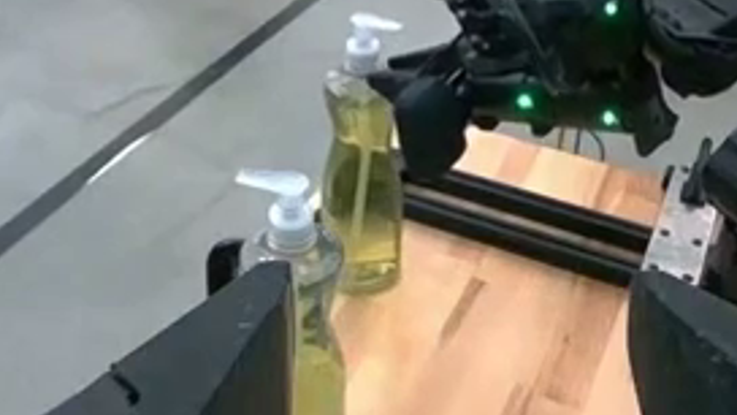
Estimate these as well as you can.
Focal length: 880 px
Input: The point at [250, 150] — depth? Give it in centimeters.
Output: 240.0 centimeters
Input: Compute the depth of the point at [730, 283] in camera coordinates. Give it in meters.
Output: 0.749 meters
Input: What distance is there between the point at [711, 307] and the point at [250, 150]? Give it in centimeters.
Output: 234.0 centimeters
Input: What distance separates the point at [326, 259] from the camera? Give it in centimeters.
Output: 53.8 centimeters
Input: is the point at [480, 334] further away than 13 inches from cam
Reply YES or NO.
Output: YES
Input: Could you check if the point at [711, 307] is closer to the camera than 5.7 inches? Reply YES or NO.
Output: YES
